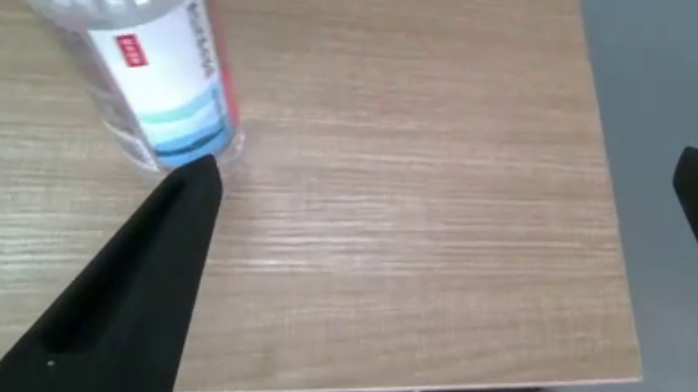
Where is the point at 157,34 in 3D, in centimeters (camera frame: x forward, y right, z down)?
(18.4, -5.8, -5.0)

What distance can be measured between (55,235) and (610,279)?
29.8 centimetres

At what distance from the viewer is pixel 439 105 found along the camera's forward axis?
0.354 metres

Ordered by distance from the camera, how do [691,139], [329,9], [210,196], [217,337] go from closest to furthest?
[210,196] < [217,337] < [329,9] < [691,139]

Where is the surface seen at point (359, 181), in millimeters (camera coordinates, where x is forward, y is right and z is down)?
(330, 7, -8)

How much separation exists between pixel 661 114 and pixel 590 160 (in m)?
1.090

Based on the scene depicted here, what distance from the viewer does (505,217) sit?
13.07 inches

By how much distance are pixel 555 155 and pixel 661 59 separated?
3.941 feet

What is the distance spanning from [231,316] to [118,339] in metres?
0.218

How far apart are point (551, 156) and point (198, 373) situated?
0.771 feet

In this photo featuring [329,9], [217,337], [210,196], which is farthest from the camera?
[329,9]

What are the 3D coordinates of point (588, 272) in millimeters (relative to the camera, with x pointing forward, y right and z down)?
(324, 139, 44)

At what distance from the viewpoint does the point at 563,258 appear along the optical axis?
326 mm

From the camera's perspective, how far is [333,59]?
35.7 centimetres

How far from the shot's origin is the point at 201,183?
0.123m

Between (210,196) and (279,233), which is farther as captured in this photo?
(279,233)

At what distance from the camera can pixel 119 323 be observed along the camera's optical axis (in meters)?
0.086

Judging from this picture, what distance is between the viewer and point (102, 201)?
310 millimetres

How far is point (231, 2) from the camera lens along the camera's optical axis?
36.1 cm

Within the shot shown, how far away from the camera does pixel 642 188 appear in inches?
46.57

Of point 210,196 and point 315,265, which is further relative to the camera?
point 315,265

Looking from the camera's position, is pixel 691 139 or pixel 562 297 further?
pixel 691 139

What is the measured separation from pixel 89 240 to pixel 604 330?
277 mm
